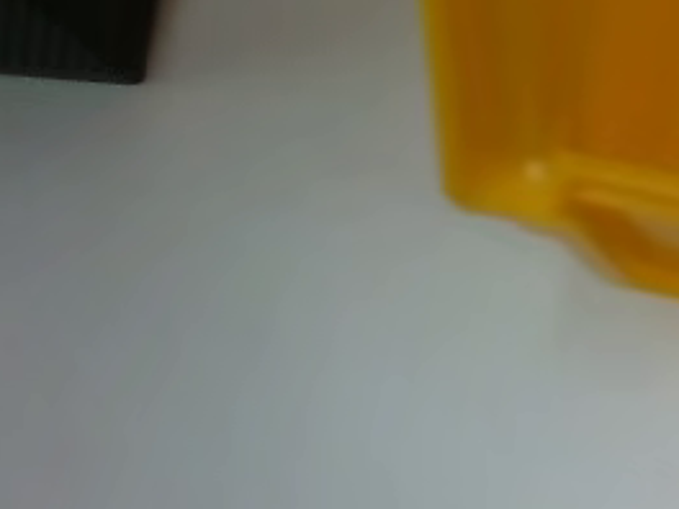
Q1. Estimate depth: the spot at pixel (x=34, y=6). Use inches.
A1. 9.5 in

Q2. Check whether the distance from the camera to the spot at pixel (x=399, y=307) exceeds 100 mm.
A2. Yes

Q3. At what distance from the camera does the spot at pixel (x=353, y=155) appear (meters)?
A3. 0.258 m

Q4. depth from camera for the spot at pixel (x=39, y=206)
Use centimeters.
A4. 27.3 cm

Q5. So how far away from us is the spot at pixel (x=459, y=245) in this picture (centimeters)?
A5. 24.9 cm

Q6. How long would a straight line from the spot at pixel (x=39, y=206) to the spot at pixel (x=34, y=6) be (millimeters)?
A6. 44 mm

